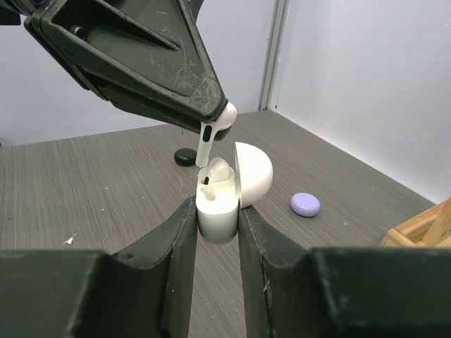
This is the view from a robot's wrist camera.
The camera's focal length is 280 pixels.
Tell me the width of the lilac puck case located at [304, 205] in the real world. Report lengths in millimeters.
48 millimeters

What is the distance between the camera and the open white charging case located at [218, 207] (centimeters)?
12.6 centimeters

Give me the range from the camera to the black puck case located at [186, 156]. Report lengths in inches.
21.6 inches

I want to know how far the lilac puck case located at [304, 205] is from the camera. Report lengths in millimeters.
450 millimeters

